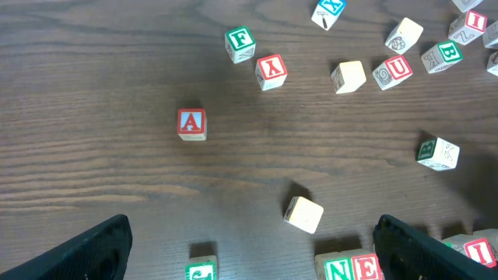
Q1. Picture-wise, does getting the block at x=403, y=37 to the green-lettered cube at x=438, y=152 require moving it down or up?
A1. down

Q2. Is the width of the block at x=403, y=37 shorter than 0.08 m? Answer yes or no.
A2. yes

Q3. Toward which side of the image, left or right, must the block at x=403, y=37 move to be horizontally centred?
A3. left

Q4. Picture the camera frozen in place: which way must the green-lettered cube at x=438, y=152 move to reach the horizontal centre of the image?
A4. left

